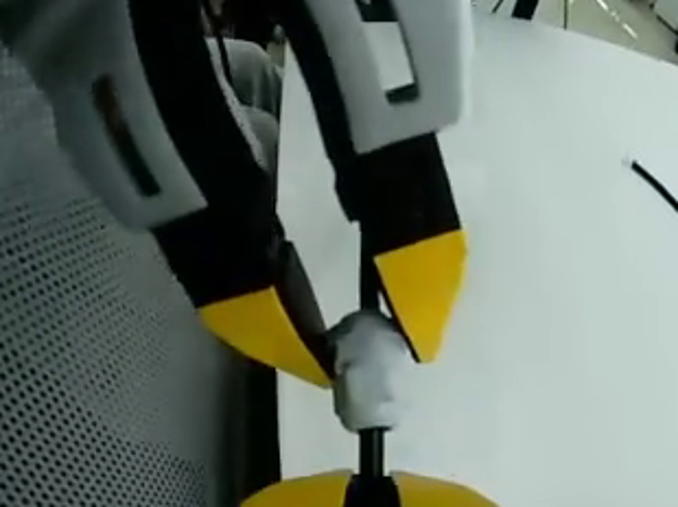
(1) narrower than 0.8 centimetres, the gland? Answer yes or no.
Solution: No.
